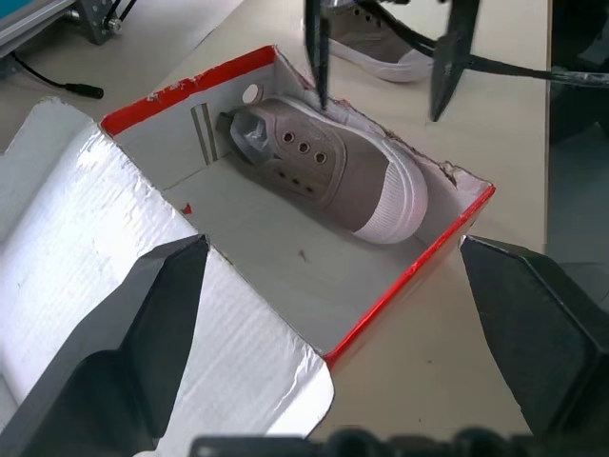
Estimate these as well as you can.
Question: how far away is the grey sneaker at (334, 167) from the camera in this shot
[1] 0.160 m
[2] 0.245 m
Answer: [2] 0.245 m

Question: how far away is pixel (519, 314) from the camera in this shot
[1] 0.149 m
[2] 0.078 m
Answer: [2] 0.078 m

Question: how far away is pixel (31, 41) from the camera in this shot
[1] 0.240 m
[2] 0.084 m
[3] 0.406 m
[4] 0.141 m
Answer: [3] 0.406 m

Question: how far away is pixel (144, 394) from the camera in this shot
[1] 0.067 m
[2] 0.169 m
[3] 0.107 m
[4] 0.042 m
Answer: [1] 0.067 m

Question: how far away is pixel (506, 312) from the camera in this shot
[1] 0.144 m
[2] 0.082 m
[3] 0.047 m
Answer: [2] 0.082 m

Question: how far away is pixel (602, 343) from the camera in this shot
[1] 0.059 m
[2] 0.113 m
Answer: [1] 0.059 m

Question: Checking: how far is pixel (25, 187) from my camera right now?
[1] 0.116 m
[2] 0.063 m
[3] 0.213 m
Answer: [3] 0.213 m

